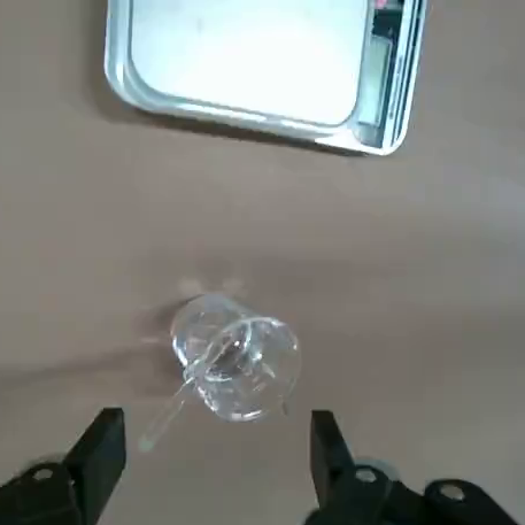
Figure out whether the thin rod seen at (182,396) lies left or right of the hand. Tell me briefly. Should be left.
Going 280mm along the direction the fingers point: short of the thin rod seen at (182,396) still? (Y/N) N
